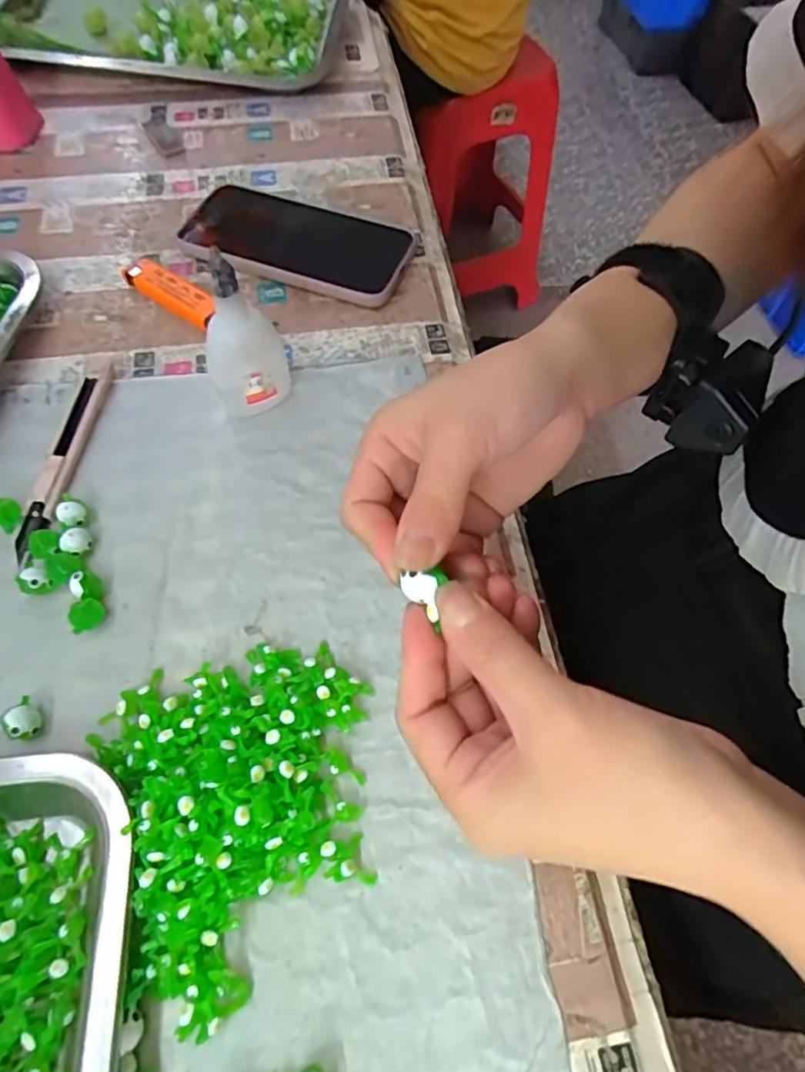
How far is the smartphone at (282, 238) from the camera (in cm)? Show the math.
Edges: (187, 219), (402, 274)
Real size across the line of sight ≈ 16.0 cm
Size in pixels = √((402 − 187)² + (274 − 219)²) = 222 px
Focal length ≈ 600 px
Distance from the camera = focal length × real size ÷ size in pixels = 600 × 16.0 ÷ 222 = 43.2 cm
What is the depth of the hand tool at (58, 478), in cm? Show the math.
Edges: (105, 364), (16, 565)
Real size across the line of sight ≈ 12.6 cm
Size in pixels = √((105 − 16)² + (565 − 364)²) = 220 px
Distance from the camera = focal length × real size ÷ size in pixels = 600 × 12.6 ÷ 220 = 34.4 cm
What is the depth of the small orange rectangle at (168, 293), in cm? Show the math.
Edges: (128, 265), (211, 317)
Real size across the line of sight ≈ 6.6 cm
Size in pixels = √((211 − 128)² + (317 − 265)²) = 98 px
Distance from the camera = focal length × real size ÷ size in pixels = 600 × 6.6 ÷ 98 = 40.4 cm
